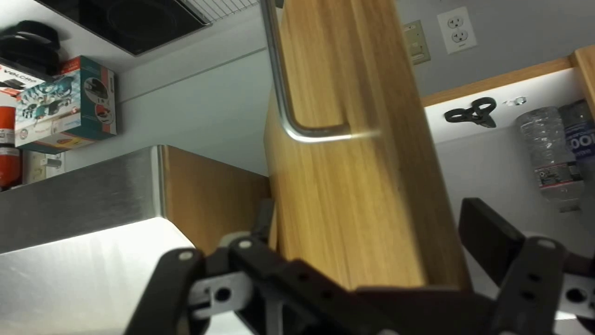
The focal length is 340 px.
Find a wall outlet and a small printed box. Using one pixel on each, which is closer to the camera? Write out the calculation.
Wall outlet: pixel (457, 30), depth ≈ 86.2 cm
Small printed box: pixel (65, 111), depth ≈ 95.8 cm
Depths: 86.2 < 95.8
Answer: wall outlet
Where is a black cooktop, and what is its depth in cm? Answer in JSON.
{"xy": [137, 23], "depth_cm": 90.2}
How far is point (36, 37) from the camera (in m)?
0.874
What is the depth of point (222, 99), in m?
0.975
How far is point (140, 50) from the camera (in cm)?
101.0
